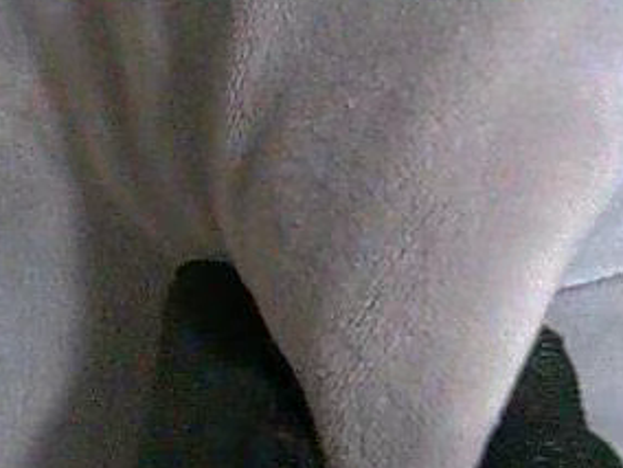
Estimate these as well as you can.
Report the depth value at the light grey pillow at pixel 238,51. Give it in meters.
Approximately 0.073 meters
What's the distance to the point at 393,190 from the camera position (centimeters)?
Approximately 6.5 centimeters
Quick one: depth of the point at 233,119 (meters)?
Approximately 0.073 meters
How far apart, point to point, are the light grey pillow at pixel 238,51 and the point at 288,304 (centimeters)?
Approximately 2.2 centimeters
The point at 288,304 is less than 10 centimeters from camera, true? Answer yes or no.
Yes
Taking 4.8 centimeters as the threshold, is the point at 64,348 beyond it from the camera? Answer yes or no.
Yes
